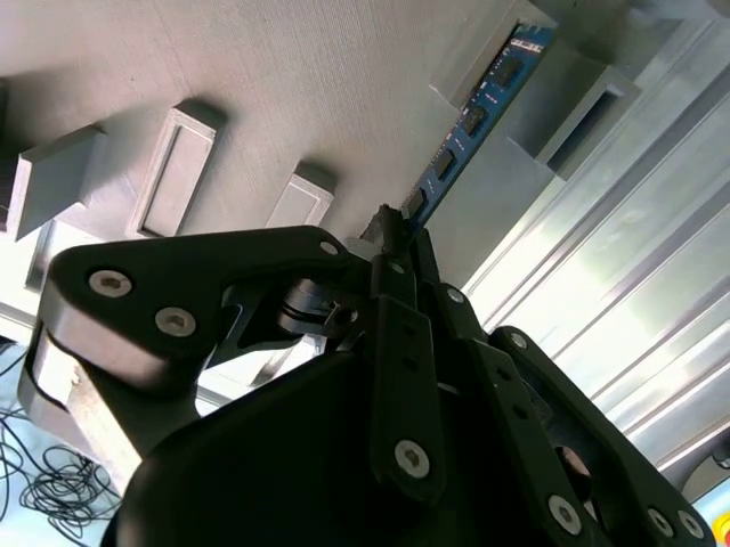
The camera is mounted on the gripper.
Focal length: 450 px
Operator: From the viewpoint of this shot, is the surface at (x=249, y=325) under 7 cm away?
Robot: No
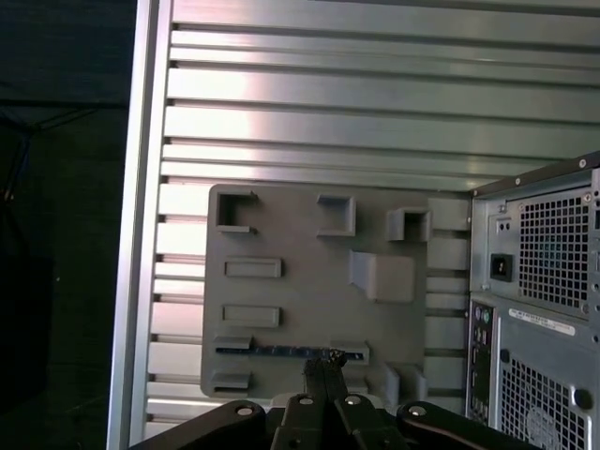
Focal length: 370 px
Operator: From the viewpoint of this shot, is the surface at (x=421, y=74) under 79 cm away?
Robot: Yes
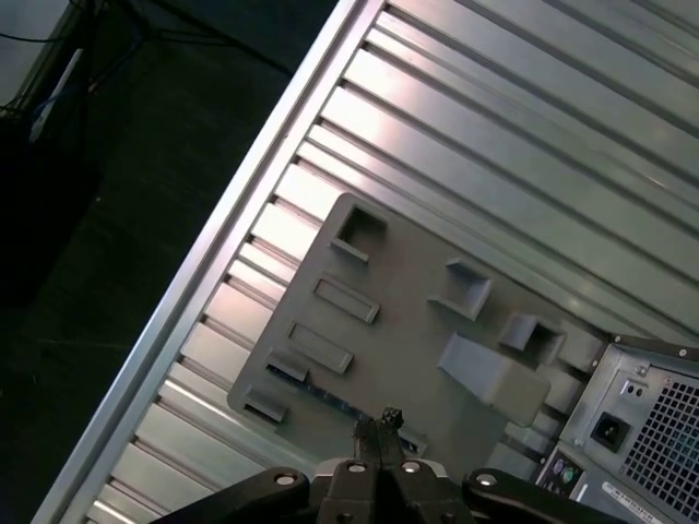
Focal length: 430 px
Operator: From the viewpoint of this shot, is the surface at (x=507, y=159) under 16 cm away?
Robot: No
